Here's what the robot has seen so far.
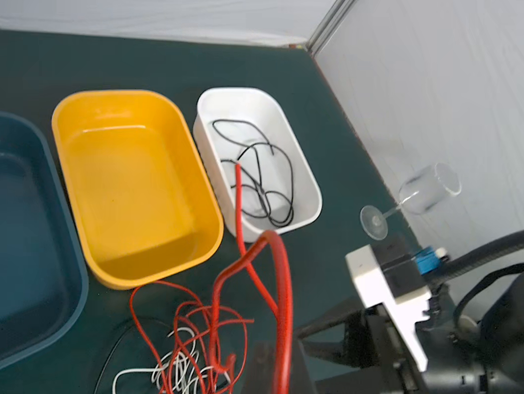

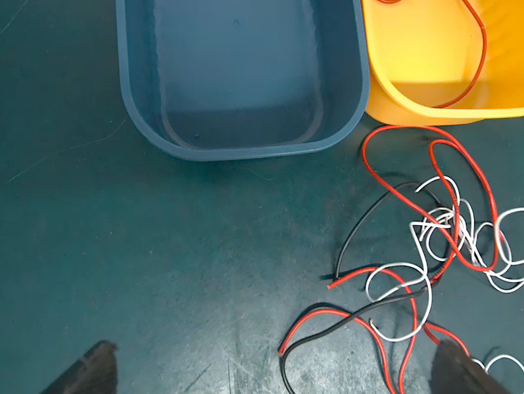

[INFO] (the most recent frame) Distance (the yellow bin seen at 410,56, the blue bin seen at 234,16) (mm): 166
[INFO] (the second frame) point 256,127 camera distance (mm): 277
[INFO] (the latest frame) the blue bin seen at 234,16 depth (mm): 281
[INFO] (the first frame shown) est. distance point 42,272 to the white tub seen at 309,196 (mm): 379
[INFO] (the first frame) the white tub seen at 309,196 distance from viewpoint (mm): 565
